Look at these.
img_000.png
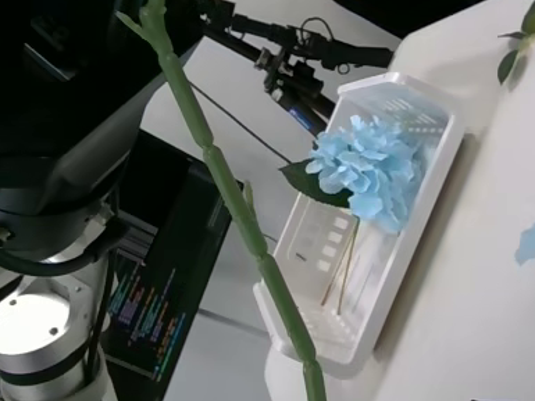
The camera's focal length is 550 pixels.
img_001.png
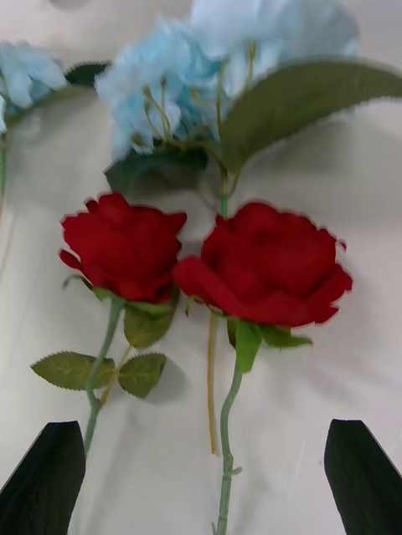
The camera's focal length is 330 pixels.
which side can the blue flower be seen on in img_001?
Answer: right
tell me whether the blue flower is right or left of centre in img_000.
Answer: right
